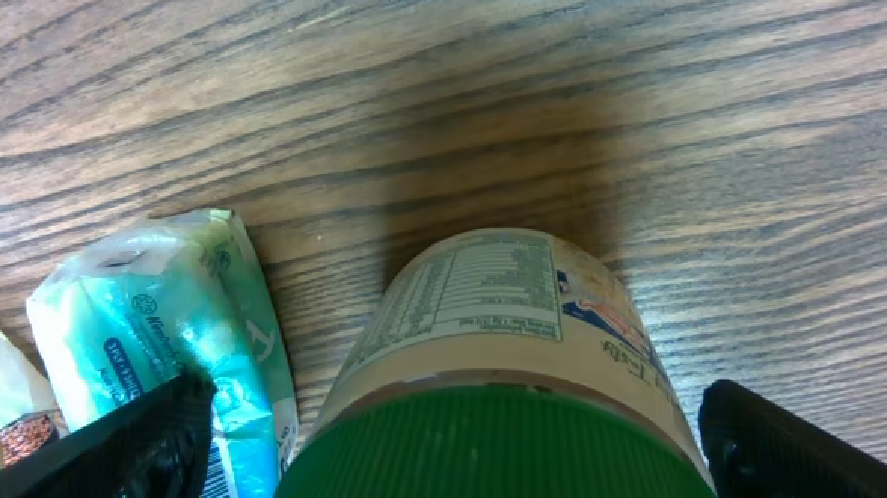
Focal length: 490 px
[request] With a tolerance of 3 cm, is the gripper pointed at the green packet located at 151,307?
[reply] No.
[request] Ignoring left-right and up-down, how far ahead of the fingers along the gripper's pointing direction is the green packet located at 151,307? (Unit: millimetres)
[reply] 5
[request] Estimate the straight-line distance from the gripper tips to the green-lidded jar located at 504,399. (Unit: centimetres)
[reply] 3.6
